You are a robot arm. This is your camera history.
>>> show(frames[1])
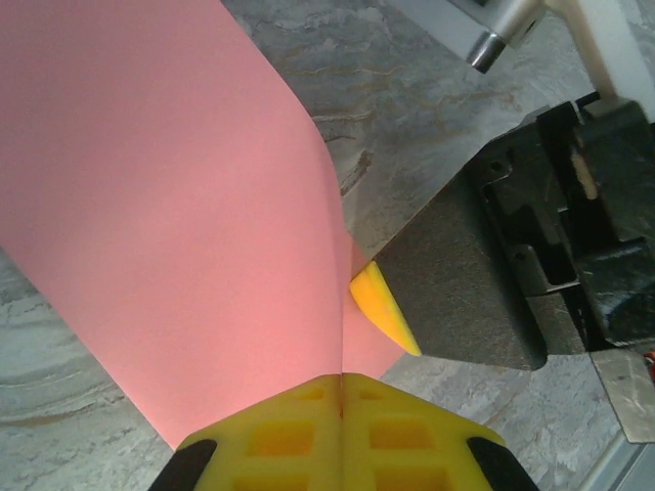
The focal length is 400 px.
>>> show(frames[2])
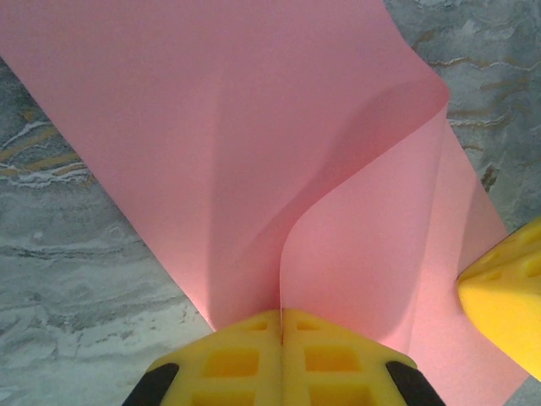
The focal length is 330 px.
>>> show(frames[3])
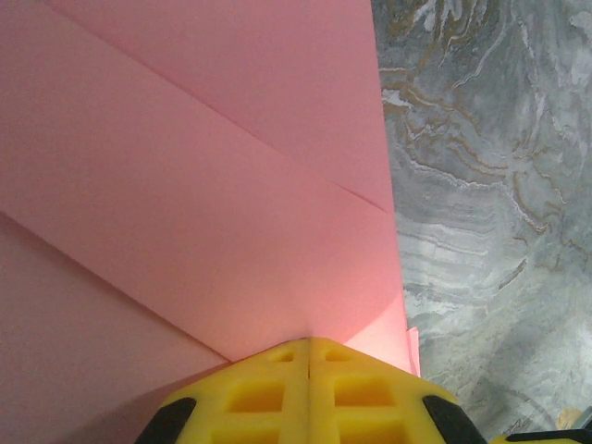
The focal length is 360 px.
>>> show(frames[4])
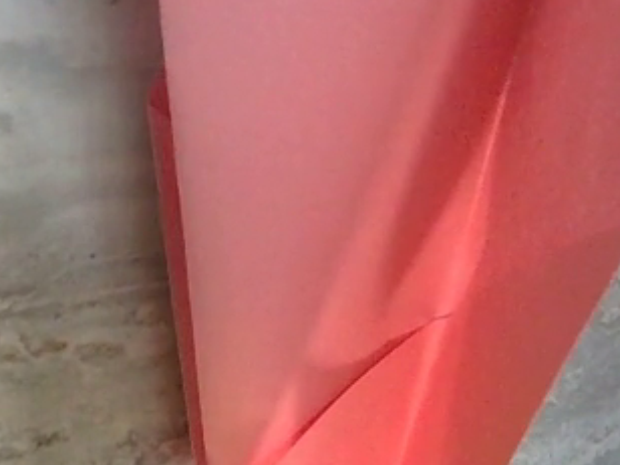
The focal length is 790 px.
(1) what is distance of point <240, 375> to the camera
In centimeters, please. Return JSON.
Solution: {"estimate_cm": 9.8}
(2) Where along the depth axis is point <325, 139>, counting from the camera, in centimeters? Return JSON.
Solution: {"estimate_cm": 9.7}
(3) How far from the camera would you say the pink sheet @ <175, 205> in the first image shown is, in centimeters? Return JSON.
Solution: {"estimate_cm": 14.0}
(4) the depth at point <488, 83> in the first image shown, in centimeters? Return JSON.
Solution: {"estimate_cm": 20.5}
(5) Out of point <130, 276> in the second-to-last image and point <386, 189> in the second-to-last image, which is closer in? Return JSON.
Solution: {"estimate": "point <130, 276> in the second-to-last image"}
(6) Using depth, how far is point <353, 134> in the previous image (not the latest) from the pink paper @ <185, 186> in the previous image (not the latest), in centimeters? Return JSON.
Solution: {"estimate_cm": 4.0}
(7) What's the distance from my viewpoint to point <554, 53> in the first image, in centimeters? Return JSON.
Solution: {"estimate_cm": 22.8}
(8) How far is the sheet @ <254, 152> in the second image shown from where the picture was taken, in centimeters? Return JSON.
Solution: {"estimate_cm": 9.1}
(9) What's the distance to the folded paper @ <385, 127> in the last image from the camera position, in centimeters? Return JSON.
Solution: {"estimate_cm": 10.3}
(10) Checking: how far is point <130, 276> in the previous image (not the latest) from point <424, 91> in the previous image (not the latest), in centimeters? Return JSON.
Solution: {"estimate_cm": 8.4}
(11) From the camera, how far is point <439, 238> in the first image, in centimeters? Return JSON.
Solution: {"estimate_cm": 11.1}
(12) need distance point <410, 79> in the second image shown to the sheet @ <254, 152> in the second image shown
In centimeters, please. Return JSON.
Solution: {"estimate_cm": 5.6}
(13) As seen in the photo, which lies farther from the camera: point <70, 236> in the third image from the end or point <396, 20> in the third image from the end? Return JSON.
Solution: {"estimate": "point <396, 20> in the third image from the end"}
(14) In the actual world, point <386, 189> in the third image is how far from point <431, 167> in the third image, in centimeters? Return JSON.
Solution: {"estimate_cm": 2.2}
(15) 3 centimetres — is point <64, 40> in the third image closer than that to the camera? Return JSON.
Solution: {"estimate": false}
